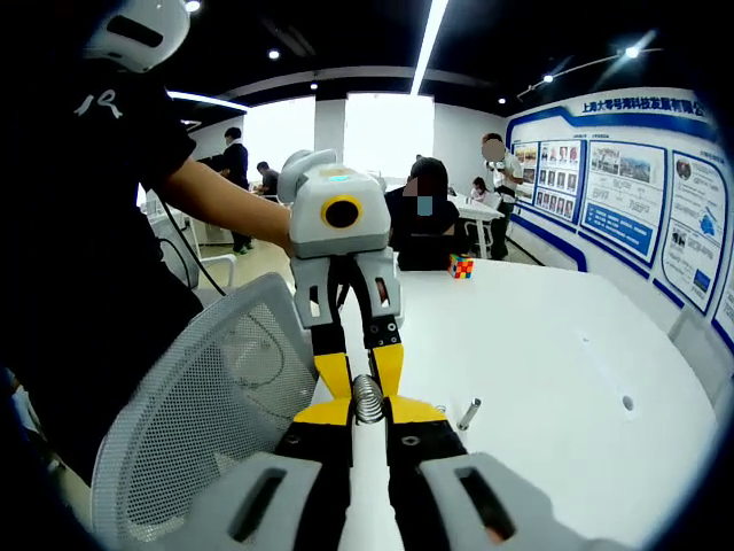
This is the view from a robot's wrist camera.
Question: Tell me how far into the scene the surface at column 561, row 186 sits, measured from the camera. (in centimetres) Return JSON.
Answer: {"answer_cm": 224.3}

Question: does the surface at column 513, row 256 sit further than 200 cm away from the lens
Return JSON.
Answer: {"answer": true}

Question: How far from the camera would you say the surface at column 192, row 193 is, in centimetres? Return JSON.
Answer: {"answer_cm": 24.6}

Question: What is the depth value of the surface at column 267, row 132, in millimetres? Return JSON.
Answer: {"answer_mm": 4135}

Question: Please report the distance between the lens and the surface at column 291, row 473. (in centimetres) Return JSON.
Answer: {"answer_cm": 4.6}

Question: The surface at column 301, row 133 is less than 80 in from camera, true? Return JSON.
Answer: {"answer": false}

